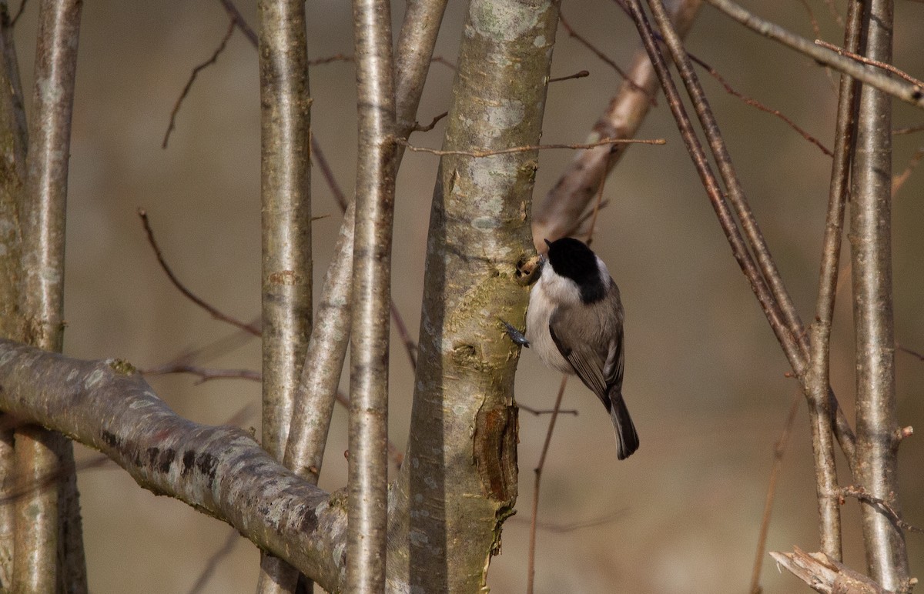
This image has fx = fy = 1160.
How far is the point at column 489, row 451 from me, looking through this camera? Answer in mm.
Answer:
~365 mm
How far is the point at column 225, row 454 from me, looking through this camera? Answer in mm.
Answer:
~406 mm
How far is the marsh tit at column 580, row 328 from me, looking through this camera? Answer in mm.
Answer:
~572 mm
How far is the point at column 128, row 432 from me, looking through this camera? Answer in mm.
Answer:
~422 mm
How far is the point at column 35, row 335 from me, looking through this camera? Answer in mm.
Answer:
~483 mm
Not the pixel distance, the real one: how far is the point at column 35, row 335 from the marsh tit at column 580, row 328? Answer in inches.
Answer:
~10.0 in
